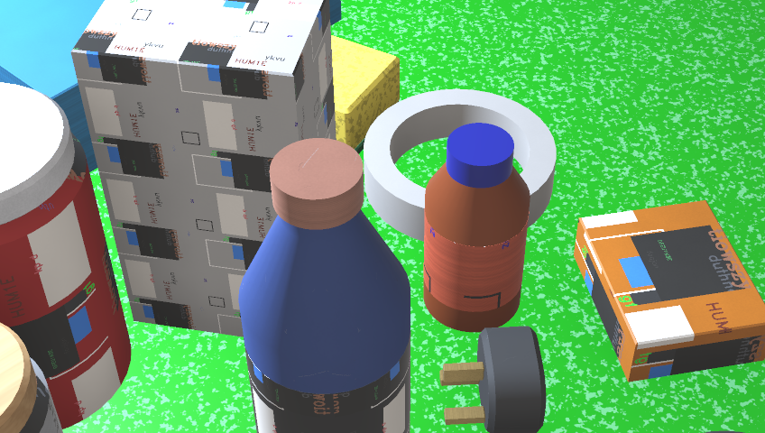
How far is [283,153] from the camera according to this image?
0.39m

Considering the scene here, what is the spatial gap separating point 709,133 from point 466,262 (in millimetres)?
218

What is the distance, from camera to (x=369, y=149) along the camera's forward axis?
64.6 centimetres

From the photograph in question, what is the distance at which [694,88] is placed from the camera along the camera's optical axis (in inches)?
28.36

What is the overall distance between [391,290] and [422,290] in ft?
0.65

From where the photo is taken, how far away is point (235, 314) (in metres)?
0.57

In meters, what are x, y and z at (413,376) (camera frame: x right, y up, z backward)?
(0.015, -0.076, -0.562)

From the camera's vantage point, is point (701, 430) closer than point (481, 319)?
Yes

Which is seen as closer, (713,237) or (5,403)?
(5,403)

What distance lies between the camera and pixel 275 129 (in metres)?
0.48

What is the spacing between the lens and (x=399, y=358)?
422 millimetres

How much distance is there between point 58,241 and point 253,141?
0.288 feet

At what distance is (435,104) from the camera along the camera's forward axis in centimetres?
67.4

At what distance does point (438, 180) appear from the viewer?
0.54 m

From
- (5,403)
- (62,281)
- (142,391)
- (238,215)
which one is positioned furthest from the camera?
(142,391)

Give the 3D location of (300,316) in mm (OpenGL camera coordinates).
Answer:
(-27, -33, -394)

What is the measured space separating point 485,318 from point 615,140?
16.8 cm
